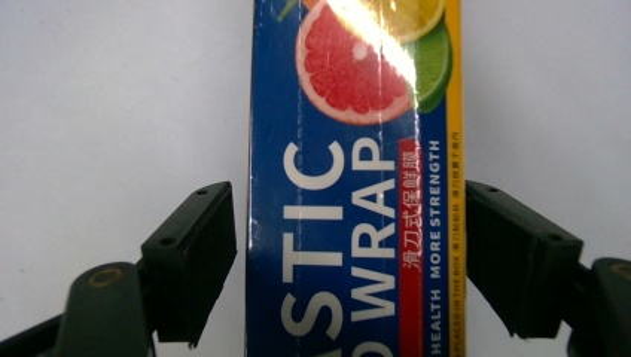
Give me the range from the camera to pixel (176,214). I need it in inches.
Depth: 3.0 inches.

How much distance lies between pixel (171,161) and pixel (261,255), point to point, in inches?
Somewhere around 3.1 inches.

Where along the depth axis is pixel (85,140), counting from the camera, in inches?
5.2 inches.

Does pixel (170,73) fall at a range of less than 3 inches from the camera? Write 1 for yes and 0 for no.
0

